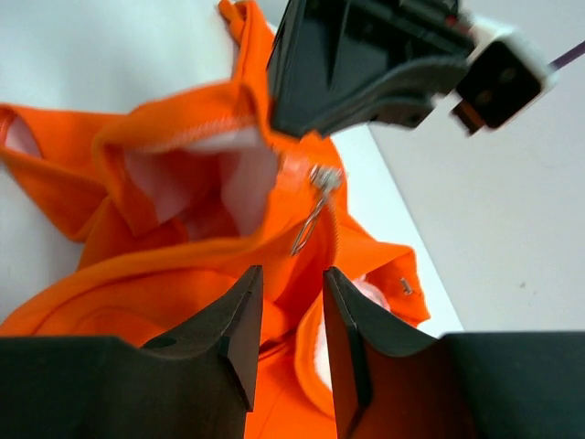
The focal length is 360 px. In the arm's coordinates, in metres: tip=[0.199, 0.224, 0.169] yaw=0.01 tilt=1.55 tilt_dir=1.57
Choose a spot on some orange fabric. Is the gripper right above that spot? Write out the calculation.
Orange fabric: at (78, 165)
Going straight down, the gripper lands at: (127, 379)
Error right in the picture ≈ -0.092 m
Error up in the picture ≈ 0.146 m
Picture right, in the arm's axes = (cos(yaw), sin(yaw)) = (cos(0.01), sin(0.01)) = (1.000, 0.010)
Picture up, in the arm's axes = (-sin(yaw), cos(yaw)) = (-0.010, 1.000)
Move = error right × picture right + error up × picture up = -0.092 × (1.000, 0.010) + 0.146 × (-0.010, 1.000) = (-0.093, 0.145) m
New position = tip + move = (0.199, 0.224) + (-0.093, 0.145) = (0.106, 0.369) m
Distance to move = √((-0.093)² + 0.145²) = 0.172 m
Lined up (within 0.02 m)? 0.172 ≥ 0.02, so no
